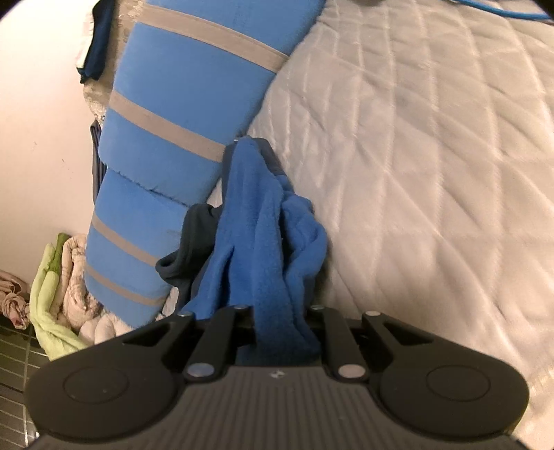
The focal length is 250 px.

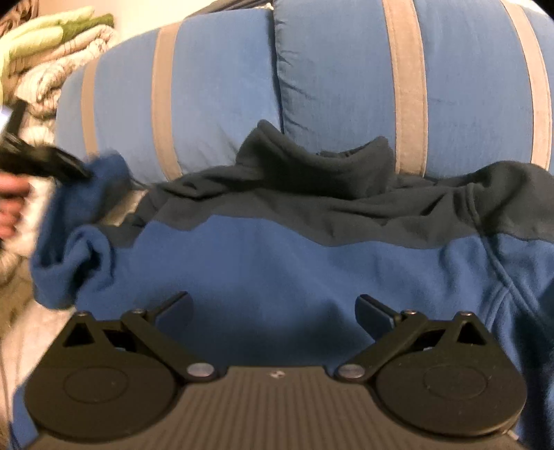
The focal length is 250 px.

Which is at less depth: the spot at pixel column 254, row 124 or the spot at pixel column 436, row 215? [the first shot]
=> spot at pixel column 436, row 215
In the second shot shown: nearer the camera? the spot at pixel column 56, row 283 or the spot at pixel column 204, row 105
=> spot at pixel column 56, row 283
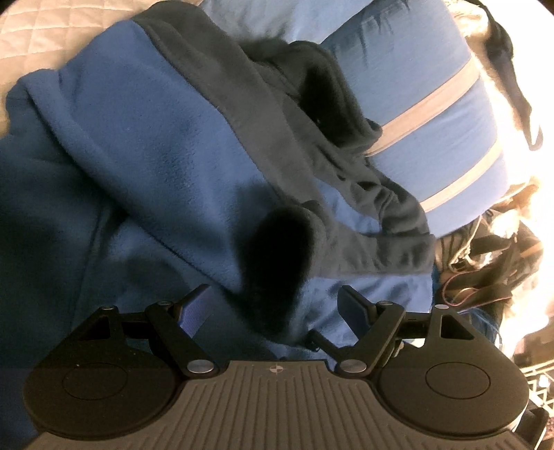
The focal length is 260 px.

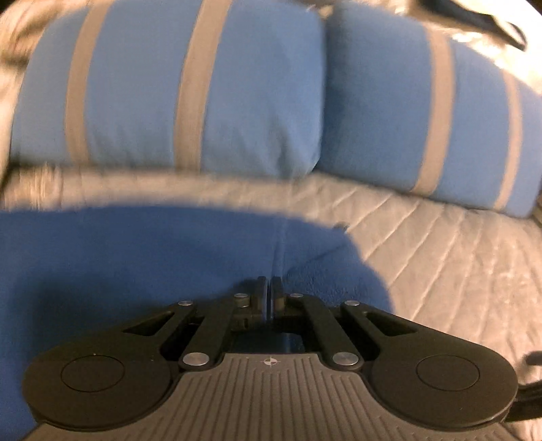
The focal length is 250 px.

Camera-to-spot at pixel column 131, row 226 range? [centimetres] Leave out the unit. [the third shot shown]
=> 14.4
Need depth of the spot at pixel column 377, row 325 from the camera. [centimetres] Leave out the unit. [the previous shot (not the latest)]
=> 7.9
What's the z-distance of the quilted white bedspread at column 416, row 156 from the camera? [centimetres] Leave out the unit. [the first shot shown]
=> 16.1
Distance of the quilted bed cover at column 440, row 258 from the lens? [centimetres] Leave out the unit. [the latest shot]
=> 28.1
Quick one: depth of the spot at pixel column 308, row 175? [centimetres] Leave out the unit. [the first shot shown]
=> 28.4
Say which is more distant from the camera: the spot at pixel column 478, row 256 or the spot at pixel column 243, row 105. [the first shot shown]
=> spot at pixel column 243, row 105
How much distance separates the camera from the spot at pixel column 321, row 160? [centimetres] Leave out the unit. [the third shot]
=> 33.0
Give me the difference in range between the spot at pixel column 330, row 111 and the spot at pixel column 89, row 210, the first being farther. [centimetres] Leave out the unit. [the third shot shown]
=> 15.8
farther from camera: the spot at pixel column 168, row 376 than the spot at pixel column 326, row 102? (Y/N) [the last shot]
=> N.
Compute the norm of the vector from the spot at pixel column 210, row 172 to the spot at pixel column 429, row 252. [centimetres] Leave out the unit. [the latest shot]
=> 33.9
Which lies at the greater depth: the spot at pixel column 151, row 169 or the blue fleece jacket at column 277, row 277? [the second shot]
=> spot at pixel column 151, row 169
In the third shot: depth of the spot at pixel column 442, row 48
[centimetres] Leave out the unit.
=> 27.3
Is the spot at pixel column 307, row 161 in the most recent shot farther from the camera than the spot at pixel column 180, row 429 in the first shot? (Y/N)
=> Y.
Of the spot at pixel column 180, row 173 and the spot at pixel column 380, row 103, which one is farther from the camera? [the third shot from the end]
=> spot at pixel column 180, row 173
